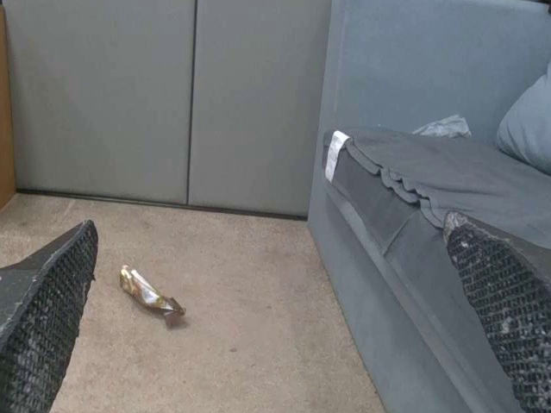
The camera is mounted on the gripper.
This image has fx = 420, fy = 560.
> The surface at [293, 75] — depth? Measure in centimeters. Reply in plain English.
The depth of the surface at [293, 75] is 121.5 cm.
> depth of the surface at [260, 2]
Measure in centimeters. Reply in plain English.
The surface at [260, 2] appears at a camera distance of 112.9 cm.
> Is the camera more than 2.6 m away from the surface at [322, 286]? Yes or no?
no
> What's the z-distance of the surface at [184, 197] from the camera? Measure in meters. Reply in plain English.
From where the picture was taken, the surface at [184, 197] is about 1.342 m away.
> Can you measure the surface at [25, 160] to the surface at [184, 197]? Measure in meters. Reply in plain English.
The surface at [25, 160] and the surface at [184, 197] sit about 0.501 m from each other.
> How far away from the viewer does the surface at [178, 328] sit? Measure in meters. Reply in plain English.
The surface at [178, 328] sits 0.860 m from the camera.
